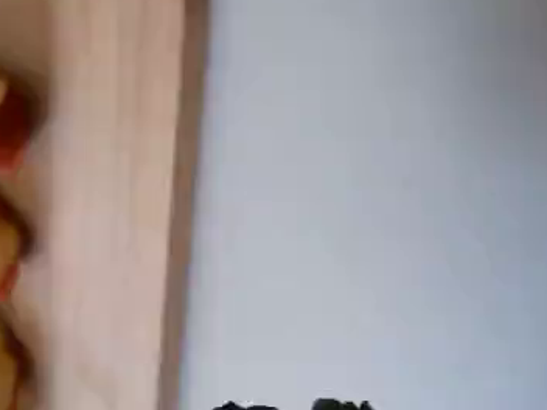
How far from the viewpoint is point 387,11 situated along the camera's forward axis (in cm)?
11.1

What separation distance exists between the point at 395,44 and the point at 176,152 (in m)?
0.060

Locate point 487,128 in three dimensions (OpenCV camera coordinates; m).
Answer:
(0.039, -0.014, 0.108)

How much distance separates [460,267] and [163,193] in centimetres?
7.5

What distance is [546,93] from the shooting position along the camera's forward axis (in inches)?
4.03

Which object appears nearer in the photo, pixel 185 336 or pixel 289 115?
pixel 289 115

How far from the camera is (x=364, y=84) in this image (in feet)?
0.386

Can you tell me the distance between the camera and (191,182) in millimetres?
149

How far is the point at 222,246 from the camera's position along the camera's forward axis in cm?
15.1

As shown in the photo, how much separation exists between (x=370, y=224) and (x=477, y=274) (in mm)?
23

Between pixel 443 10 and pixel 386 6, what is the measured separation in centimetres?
1.1

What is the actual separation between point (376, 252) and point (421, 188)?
18mm

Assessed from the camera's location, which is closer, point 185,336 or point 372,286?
point 372,286

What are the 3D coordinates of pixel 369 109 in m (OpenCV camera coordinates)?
(0.020, -0.020, 0.119)

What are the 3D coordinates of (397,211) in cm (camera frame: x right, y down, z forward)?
(2.6, 0.1, 12.2)

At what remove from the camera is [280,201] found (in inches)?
5.40

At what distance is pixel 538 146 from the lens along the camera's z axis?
0.345ft

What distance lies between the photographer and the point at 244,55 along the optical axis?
0.428 ft

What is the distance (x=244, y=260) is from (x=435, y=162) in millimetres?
57

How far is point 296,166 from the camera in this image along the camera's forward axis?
13.2cm

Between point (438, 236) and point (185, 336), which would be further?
point (185, 336)
